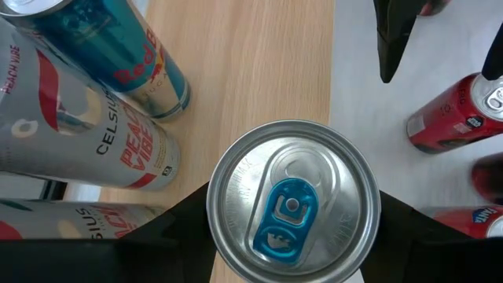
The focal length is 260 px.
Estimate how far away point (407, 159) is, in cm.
34.9
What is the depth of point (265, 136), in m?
0.08
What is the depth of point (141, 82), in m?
0.16
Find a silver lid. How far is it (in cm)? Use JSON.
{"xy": [486, 89], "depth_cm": 23.9}
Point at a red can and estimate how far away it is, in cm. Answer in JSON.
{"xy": [458, 120], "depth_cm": 25.6}
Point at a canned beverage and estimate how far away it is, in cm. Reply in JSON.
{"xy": [294, 203], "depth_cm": 7.8}
